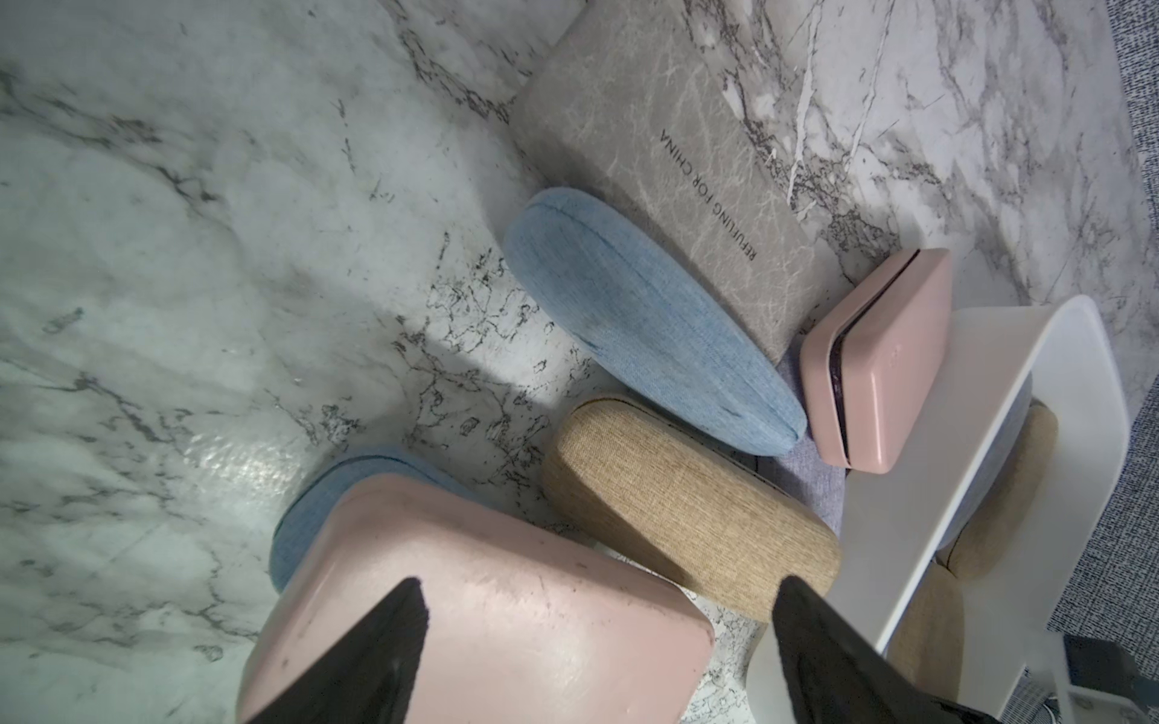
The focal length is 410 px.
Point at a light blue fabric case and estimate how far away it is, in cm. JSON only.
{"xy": [601, 277], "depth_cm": 13.2}
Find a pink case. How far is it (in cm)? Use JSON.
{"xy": [875, 348], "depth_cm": 17.6}
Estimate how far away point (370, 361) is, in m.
0.16
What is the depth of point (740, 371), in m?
0.16
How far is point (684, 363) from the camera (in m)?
0.15
